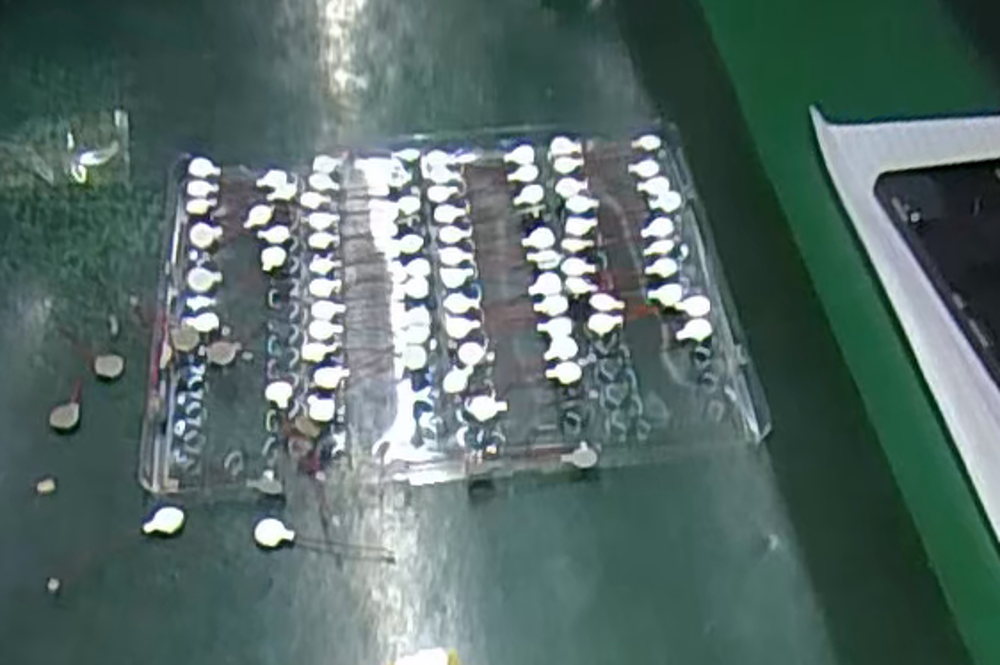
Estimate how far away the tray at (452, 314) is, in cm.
41.9
